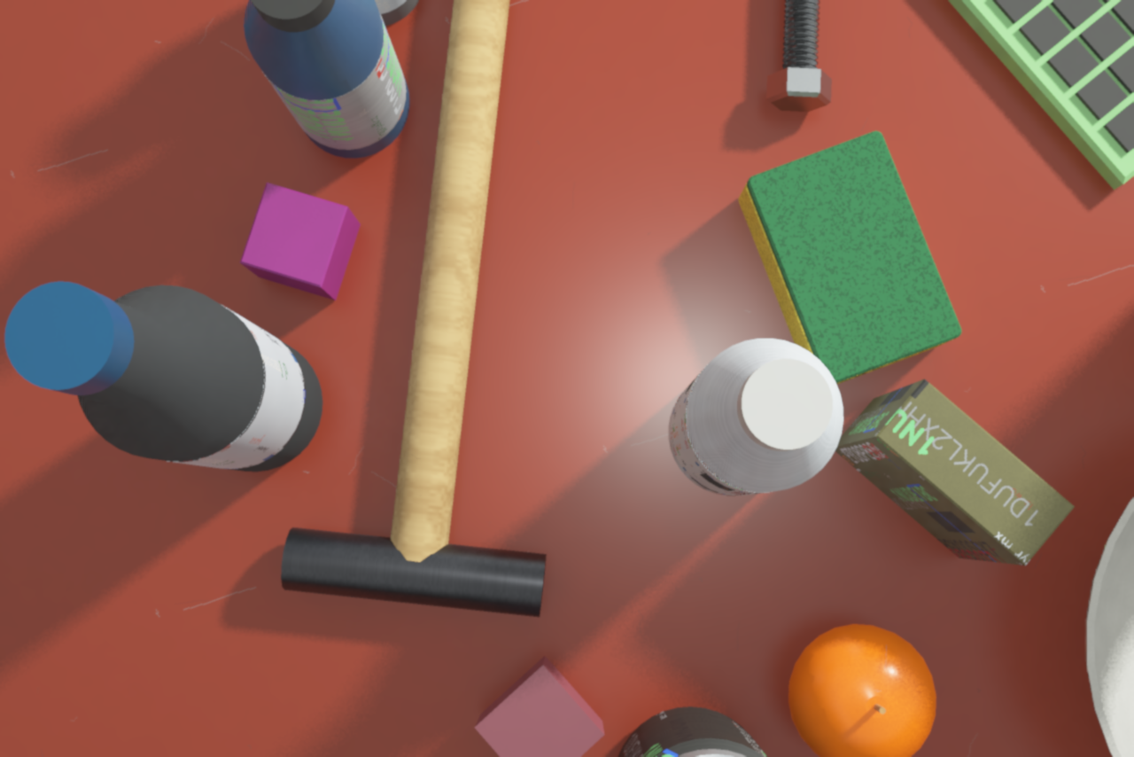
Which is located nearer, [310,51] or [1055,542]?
[310,51]

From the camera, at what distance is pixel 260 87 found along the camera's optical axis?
61.3cm

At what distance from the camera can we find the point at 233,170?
2.000ft

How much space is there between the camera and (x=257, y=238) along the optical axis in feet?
1.868

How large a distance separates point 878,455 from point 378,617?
0.741 ft

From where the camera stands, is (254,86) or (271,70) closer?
(271,70)

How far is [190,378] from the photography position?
431 millimetres

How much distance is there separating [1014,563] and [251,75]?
391mm

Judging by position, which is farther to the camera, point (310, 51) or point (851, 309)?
point (851, 309)

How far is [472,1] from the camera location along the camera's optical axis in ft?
1.939

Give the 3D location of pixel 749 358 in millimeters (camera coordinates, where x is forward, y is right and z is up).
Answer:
(476, 64, 7)

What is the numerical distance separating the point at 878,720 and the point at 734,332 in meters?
0.177

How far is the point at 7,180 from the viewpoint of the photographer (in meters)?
0.609

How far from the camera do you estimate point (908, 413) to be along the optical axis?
50.9 cm

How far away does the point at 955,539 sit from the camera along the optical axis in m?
0.561

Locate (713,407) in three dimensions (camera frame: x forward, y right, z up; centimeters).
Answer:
(47.5, 5.2, -1.0)

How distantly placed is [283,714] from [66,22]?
328mm
